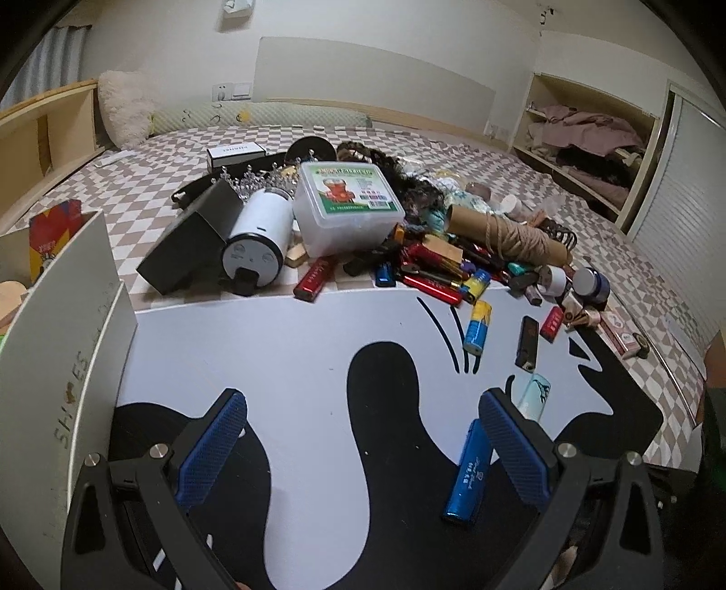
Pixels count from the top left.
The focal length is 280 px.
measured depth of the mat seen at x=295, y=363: 0.209 meters
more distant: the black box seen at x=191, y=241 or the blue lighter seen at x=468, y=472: The black box
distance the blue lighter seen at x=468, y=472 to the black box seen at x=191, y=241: 0.283 meters
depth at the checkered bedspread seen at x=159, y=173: 0.453 meters
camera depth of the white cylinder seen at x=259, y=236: 0.232 meters
